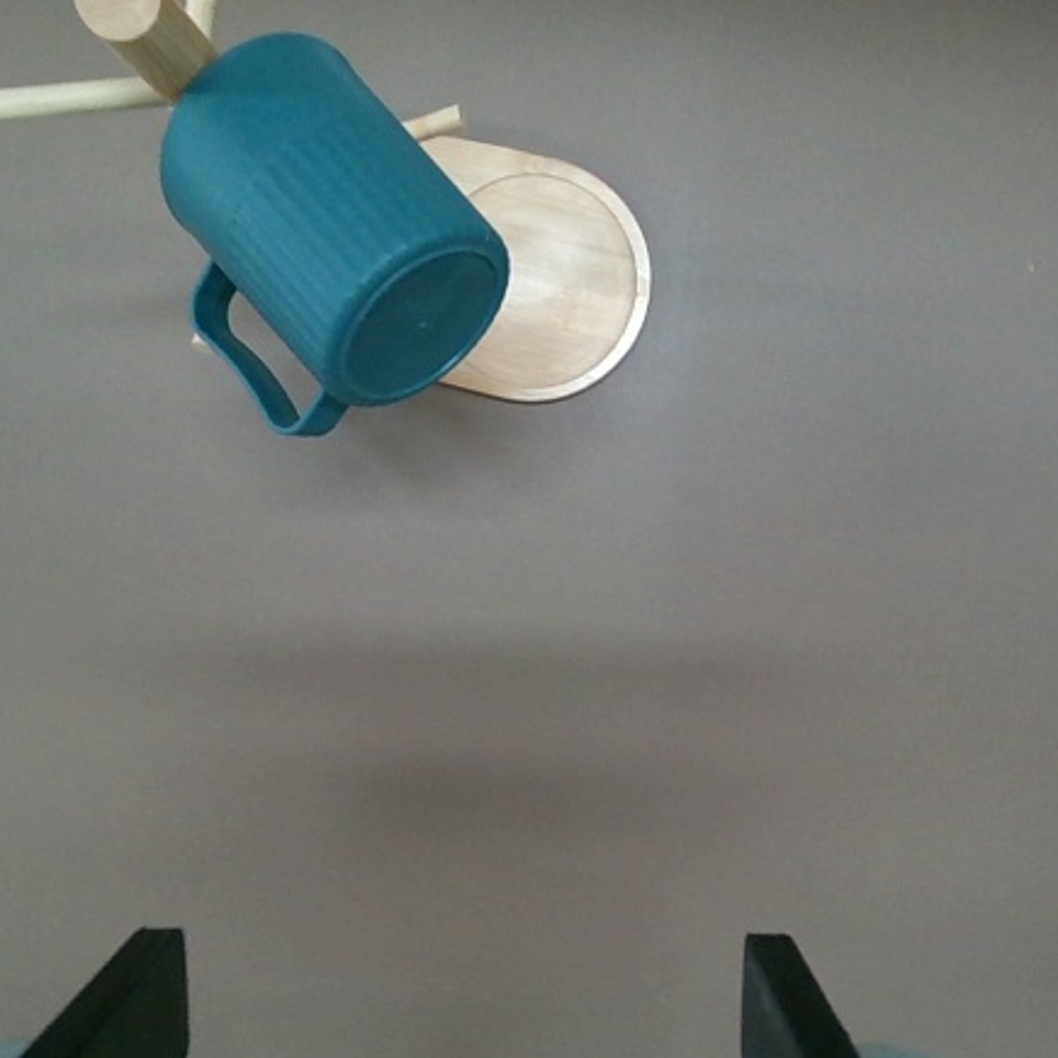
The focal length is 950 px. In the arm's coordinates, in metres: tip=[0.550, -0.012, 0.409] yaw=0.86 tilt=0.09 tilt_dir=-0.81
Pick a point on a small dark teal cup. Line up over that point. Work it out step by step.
Small dark teal cup: pixel (322, 212)
Going straight down, the gripper lands at: (517, 574)
Offset right in the image ≈ -0.049 m
Offset up in the image ≈ 0.154 m
Image right, in the arm's axes = (cos(yaw), sin(yaw)) = (cos(0.86), sin(0.86)) = (0.652, 0.758)
Image up, in the arm's axes = (-sin(yaw), cos(yaw)) = (-0.758, 0.652)
Move = offset right · image right + offset up · image up = -0.049 · (0.652, 0.758) + 0.154 · (-0.758, 0.652) = (-0.149, 0.063) m
New position = tip + move = (0.550, -0.012) + (-0.149, 0.063) = (0.401, 0.051) m
Distance to move = √((-0.149)² + 0.063²) = 0.162 m
Lined up to begin with (within 0.02 m)? 0.162 ≥ 0.02, so no
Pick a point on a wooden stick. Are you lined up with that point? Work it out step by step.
Wooden stick: pixel (161, 42)
Going straight down, the gripper lands at: (517, 574)
Offset right in the image ≈ -0.093 m
Offset up in the image ≈ 0.201 m
Image right, in the arm's axes = (cos(yaw), sin(yaw)) = (cos(0.86), sin(0.86)) = (0.652, 0.758)
Image up, in the arm's axes = (-sin(yaw), cos(yaw)) = (-0.758, 0.652)
Move = offset right · image right + offset up · image up = -0.093 · (0.652, 0.758) + 0.201 · (-0.758, 0.652) = (-0.213, 0.061) m
New position = tip + move = (0.550, -0.012) + (-0.213, 0.061) = (0.337, 0.049) m
Distance to move = √((-0.213)² + 0.061²) = 0.222 m
Lined up (within 0.02 m)? 0.222 ≥ 0.02, so no
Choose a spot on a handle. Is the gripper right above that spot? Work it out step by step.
Handle: pixel (205, 314)
Going straight down, the gripper lands at: (517, 574)
Offset right in the image ≈ -0.113 m
Offset up in the image ≈ 0.135 m
Image right, in the arm's axes = (cos(yaw), sin(yaw)) = (cos(0.86), sin(0.86)) = (0.652, 0.758)
Image up, in the arm's axes = (-sin(yaw), cos(yaw)) = (-0.758, 0.652)
Move = offset right · image right + offset up · image up = -0.113 · (0.652, 0.758) + 0.135 · (-0.758, 0.652) = (-0.176, 0.002) m
New position = tip + move = (0.550, -0.012) + (-0.176, 0.002) = (0.374, -0.010) m
Distance to move = √((-0.176)² + 0.002²) = 0.176 m
Lined up (within 0.02 m)? 0.176 ≥ 0.02, so no
